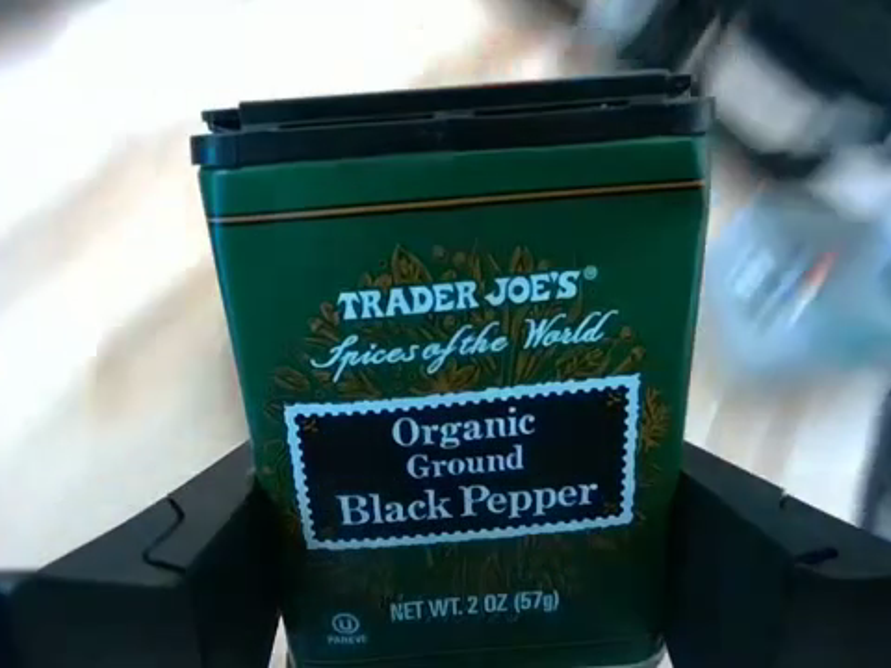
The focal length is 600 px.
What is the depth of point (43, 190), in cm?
36.4
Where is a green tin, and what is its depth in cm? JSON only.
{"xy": [457, 229], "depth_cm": 6.5}
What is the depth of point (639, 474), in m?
0.075
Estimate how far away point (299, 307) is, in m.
0.067
